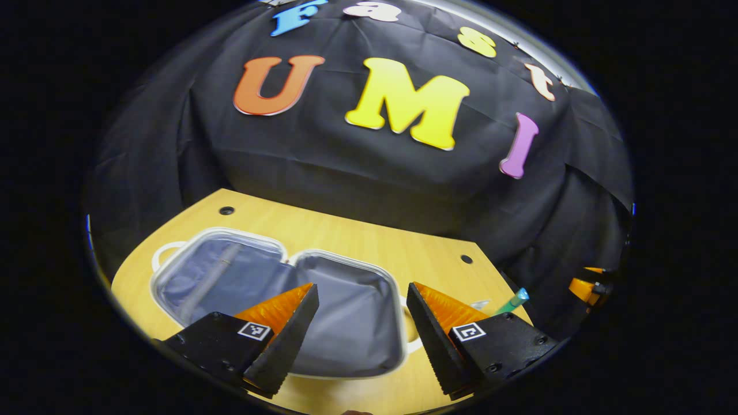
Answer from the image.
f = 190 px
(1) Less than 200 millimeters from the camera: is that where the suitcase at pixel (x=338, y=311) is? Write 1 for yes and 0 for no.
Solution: 0
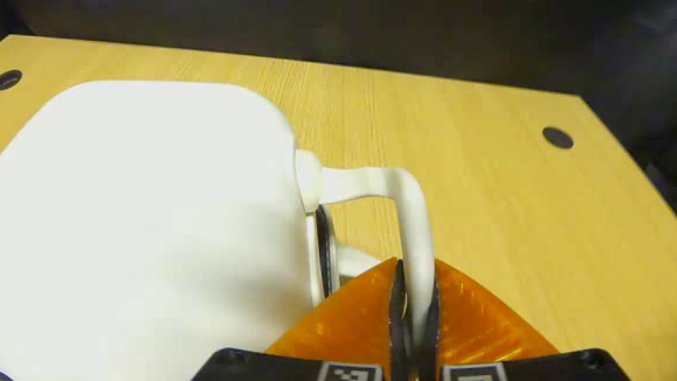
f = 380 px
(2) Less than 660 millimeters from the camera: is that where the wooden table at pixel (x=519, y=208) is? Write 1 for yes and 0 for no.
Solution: 1
